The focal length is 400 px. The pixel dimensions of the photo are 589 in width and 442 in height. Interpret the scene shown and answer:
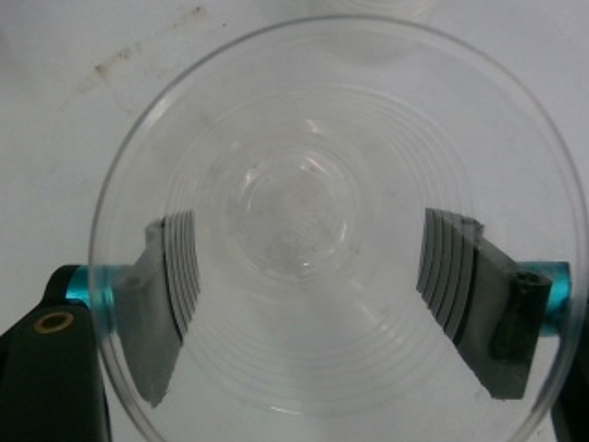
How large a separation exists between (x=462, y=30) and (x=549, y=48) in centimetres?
4.8

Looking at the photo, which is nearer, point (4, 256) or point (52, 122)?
point (4, 256)

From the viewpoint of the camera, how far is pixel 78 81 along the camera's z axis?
0.225 m

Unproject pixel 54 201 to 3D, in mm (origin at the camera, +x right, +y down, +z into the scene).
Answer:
(-129, -10, 206)

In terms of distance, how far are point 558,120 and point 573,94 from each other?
0.019 metres

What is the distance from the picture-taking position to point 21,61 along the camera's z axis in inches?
8.98

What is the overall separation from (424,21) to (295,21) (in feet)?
0.244

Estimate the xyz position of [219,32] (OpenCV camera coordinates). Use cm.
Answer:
(-4.4, -11.2, 23.4)

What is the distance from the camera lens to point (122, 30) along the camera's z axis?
23.4 cm

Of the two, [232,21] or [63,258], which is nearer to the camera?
[63,258]

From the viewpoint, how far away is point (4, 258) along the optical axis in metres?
0.198

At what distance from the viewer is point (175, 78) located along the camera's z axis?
225mm

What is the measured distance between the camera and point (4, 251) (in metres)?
0.199

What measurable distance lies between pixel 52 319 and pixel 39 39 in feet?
0.777

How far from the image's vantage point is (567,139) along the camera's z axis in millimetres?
220

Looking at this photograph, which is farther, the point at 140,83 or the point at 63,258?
the point at 140,83

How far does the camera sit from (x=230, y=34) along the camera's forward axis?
234 mm

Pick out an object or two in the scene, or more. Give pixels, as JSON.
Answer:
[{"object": "single clear cup", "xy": [337, 229]}]
